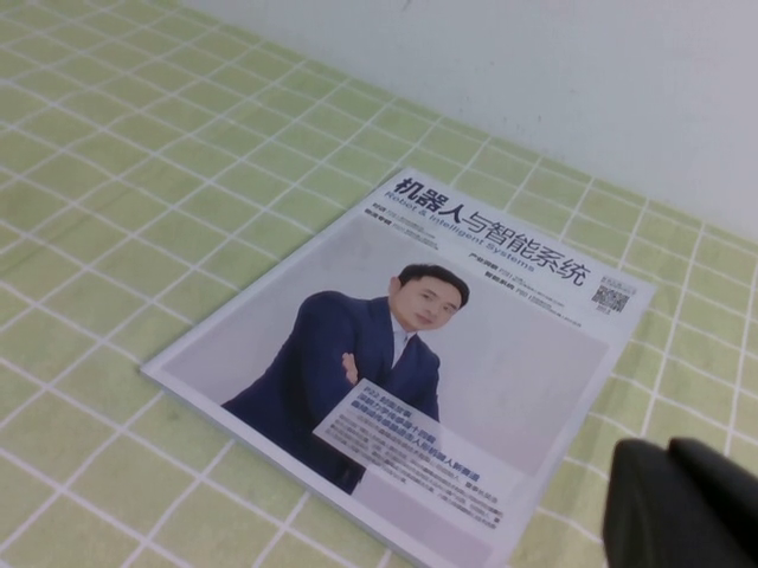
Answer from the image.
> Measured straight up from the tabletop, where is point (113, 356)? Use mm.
0 mm
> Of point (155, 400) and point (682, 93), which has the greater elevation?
Point (682, 93)
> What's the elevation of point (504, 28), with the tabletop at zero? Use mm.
91 mm
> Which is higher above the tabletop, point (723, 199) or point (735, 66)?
Point (735, 66)
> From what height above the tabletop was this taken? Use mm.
326 mm
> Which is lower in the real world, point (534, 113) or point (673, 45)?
Point (534, 113)
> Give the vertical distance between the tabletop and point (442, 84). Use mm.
25 mm
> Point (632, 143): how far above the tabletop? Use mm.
40 mm
